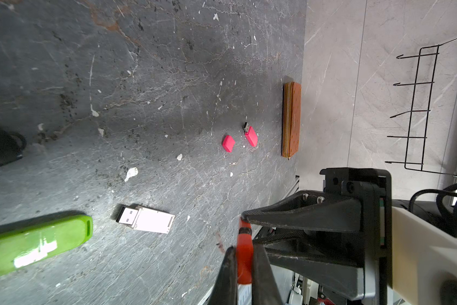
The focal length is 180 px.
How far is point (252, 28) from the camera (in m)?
0.311
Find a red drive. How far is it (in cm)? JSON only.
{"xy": [250, 134], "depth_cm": 32.5}
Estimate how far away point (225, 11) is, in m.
0.243
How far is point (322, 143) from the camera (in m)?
0.730
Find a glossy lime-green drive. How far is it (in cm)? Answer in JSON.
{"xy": [75, 226], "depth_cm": 11.8}
